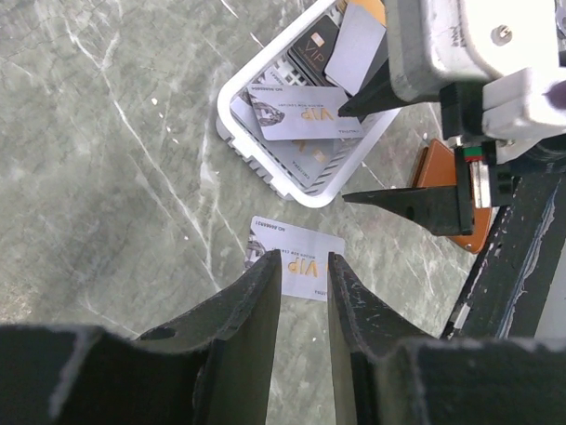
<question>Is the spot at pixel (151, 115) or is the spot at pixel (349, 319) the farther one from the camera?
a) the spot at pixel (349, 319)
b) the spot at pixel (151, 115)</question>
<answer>b)</answer>
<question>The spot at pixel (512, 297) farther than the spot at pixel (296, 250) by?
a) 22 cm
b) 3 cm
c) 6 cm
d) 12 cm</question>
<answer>d)</answer>
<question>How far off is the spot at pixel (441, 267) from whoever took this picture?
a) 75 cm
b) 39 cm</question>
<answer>b)</answer>
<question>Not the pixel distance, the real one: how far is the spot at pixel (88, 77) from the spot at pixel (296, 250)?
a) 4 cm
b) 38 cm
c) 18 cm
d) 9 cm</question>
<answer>c)</answer>
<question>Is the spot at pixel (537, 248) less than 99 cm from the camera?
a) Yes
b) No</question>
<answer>a)</answer>
